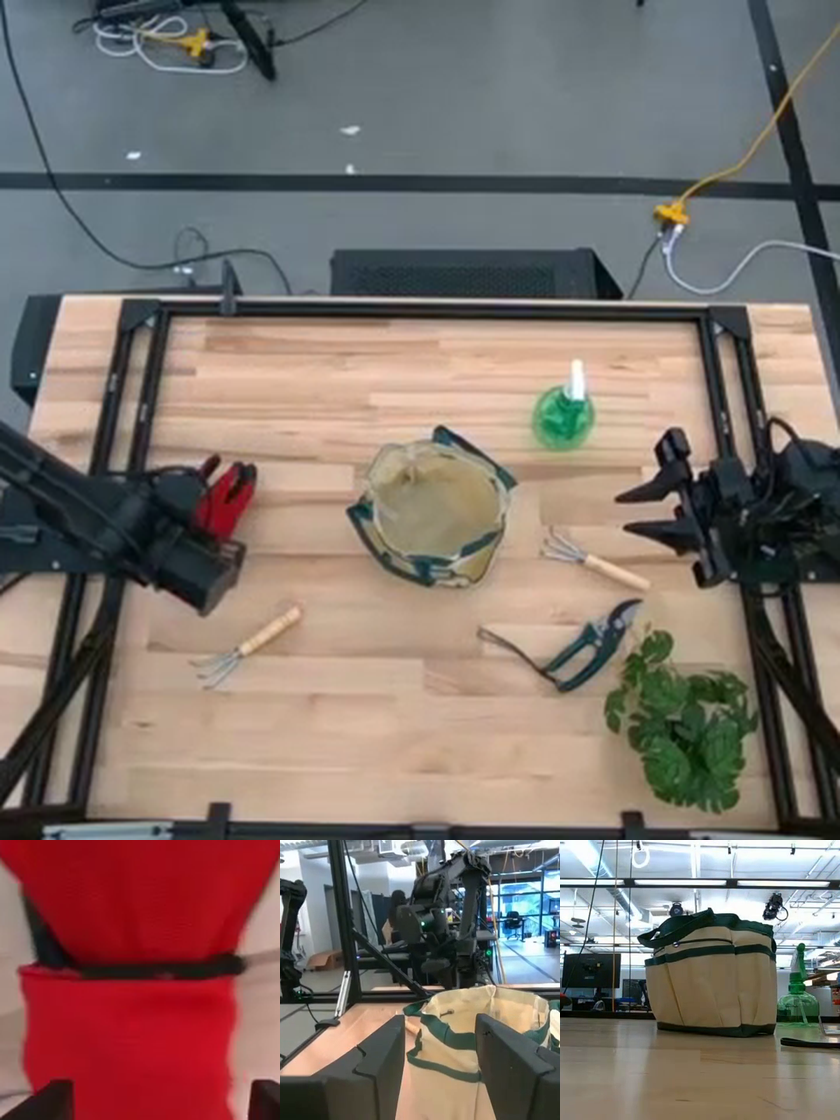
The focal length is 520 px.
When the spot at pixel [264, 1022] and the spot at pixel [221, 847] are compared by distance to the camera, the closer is the spot at pixel [221, 847].
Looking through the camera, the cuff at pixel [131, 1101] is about 0.16 m away.
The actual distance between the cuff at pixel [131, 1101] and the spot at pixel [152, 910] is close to 0.06 m.
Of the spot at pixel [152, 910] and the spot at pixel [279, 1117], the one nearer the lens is the spot at pixel [279, 1117].
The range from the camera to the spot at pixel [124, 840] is 0.14 m.
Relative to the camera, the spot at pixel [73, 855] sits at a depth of 0.14 m.
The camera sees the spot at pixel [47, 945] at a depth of 0.16 m.
